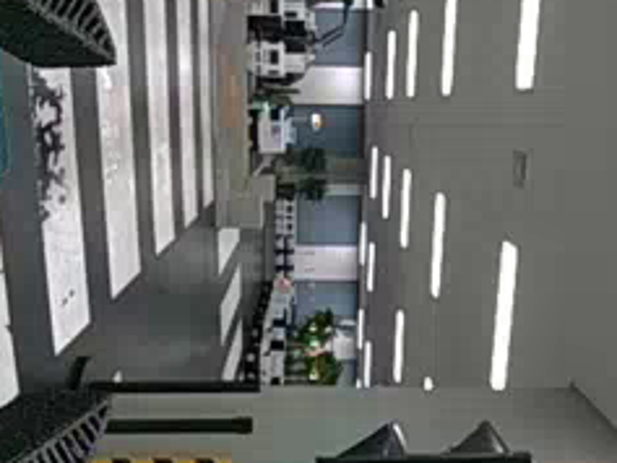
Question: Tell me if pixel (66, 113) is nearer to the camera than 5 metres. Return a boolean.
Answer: True

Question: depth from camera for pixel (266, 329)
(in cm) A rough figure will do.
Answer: 982 centimetres.

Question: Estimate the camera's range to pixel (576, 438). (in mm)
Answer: 2718 millimetres.

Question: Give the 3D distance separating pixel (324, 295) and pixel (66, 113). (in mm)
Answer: 11861 millimetres.

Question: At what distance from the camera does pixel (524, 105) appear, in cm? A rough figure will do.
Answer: 406 centimetres.

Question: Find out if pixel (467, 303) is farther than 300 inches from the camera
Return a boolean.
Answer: False

